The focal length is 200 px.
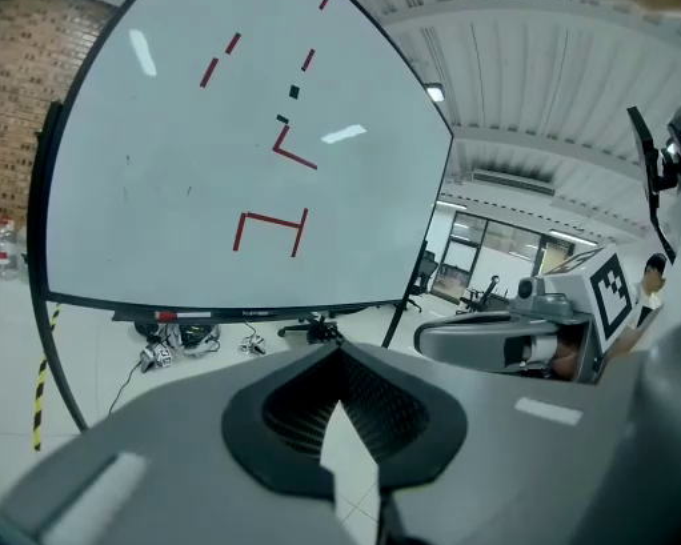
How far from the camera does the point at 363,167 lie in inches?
20.35

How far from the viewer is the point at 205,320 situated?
37.0cm

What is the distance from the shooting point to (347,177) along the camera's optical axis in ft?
1.628

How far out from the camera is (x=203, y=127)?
0.251 metres

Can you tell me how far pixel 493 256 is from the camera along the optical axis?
4.378m

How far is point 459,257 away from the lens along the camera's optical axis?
4838mm

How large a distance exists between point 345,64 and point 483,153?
338.2 cm

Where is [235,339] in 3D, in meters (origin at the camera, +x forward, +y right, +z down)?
(1.582, -0.891, 0.586)

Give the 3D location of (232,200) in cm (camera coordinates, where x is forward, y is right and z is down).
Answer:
(34.2, -21.0, -13.5)

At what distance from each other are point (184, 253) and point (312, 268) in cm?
31.0

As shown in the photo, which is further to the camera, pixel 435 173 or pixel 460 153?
pixel 460 153

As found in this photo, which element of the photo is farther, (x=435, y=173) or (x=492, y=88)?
(x=492, y=88)

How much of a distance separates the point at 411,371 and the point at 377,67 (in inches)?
28.08

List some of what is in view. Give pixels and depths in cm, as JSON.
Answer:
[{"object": "marker", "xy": [185, 313], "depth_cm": 34.3}]

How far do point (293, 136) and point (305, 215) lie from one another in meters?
0.182

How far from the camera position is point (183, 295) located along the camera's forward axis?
0.343 meters

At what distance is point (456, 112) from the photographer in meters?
1.795

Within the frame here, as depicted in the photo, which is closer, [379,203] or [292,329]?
[379,203]
